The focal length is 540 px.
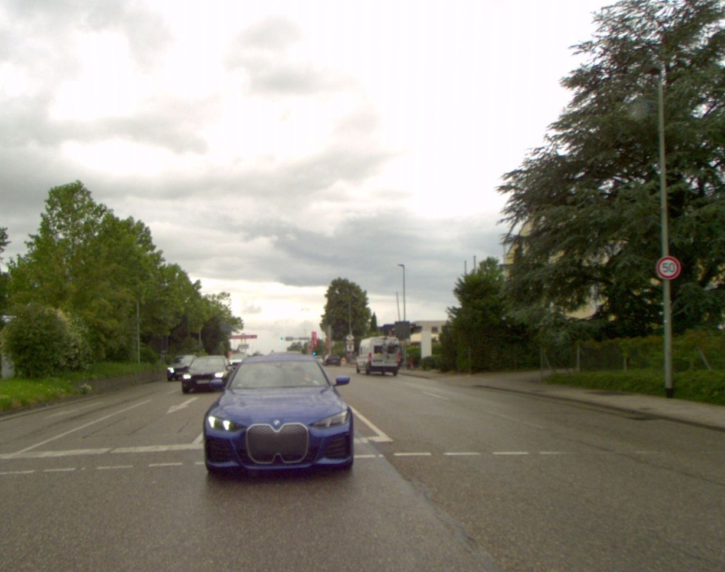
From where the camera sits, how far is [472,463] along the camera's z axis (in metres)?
7.67

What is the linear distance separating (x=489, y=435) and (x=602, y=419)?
4.33 m

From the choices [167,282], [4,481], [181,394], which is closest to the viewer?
[4,481]

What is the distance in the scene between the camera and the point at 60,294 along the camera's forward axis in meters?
24.0

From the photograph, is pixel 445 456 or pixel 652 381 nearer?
pixel 445 456

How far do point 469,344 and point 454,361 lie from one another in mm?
2483

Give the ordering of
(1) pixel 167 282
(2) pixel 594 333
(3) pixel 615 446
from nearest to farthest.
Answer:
(3) pixel 615 446, (2) pixel 594 333, (1) pixel 167 282

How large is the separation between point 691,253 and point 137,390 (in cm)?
2265

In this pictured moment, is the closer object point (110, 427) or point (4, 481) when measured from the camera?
point (4, 481)

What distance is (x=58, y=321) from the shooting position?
19995 millimetres

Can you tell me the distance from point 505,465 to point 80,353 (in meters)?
20.7

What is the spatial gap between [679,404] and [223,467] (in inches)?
517

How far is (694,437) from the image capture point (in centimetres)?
1077

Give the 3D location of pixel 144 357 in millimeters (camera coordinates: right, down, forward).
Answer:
(-15003, 4839, 34516)

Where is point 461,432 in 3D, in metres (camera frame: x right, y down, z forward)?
(1.82, 2.86, 10.46)

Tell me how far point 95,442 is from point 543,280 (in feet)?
55.5

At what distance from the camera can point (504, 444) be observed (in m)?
9.30

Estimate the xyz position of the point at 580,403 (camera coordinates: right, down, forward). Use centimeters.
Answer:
(586, 334, 1571)

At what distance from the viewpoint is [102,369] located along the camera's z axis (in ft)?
88.3

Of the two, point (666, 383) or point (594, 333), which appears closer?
point (666, 383)

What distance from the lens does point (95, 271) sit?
1048 inches

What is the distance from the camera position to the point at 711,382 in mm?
14076

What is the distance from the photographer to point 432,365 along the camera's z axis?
39428mm
